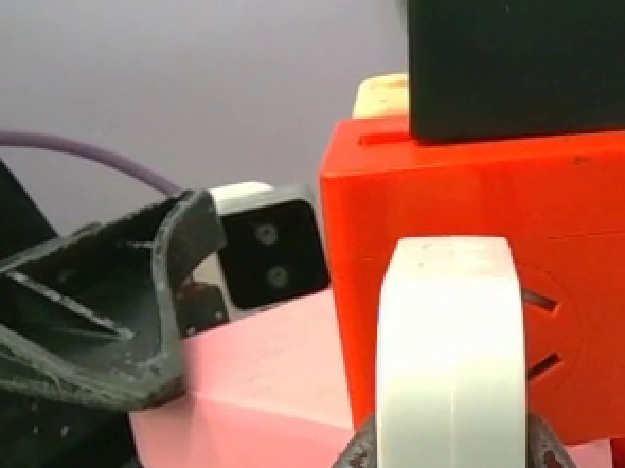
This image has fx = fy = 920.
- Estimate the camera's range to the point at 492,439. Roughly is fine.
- 0.11m
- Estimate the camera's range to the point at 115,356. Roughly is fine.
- 0.25m
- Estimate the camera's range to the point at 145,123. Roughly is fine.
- 0.86m
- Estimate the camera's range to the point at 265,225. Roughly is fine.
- 0.37m
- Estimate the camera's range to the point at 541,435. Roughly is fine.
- 0.12m
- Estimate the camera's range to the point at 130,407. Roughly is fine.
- 0.23m
